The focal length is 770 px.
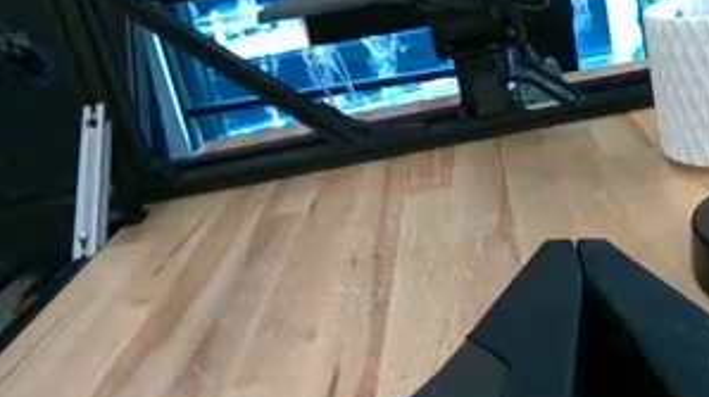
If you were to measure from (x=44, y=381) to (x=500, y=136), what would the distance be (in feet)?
1.435

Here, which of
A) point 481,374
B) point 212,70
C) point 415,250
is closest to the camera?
point 481,374

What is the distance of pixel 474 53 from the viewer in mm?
730

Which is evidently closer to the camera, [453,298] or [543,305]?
[543,305]

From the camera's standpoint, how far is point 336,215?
0.670 metres

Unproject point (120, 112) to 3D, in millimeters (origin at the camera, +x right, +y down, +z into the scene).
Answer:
(-218, -84, 788)

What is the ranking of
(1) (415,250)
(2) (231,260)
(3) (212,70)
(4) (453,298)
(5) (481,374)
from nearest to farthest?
(5) (481,374)
(4) (453,298)
(1) (415,250)
(2) (231,260)
(3) (212,70)

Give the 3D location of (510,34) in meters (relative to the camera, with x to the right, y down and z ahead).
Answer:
(0.150, -0.158, 0.721)

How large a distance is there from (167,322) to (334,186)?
0.745 ft

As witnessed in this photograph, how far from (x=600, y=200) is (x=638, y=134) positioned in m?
0.145

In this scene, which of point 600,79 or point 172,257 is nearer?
point 172,257

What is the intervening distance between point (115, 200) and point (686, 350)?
0.774 metres

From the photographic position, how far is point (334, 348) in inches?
18.74

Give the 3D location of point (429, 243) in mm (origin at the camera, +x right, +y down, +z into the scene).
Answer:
(57, 33, 572)

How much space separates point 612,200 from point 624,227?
44 mm

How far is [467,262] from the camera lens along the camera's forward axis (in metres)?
0.528

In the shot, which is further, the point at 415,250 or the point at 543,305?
the point at 415,250

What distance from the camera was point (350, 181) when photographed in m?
0.737

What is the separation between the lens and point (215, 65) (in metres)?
0.763

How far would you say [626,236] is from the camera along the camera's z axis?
498mm

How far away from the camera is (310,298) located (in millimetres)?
543

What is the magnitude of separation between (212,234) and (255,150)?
173mm

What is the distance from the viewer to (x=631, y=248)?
0.483 m
